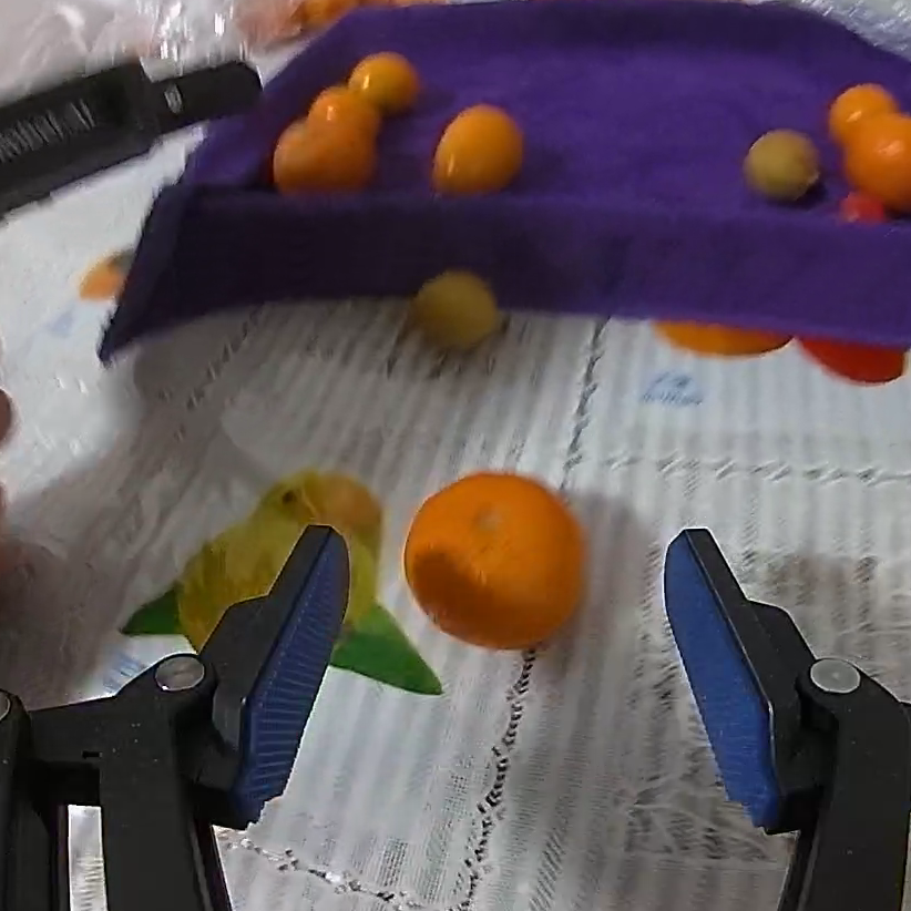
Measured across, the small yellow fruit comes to 2.5 centimetres.
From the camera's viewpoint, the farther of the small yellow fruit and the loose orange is the small yellow fruit.
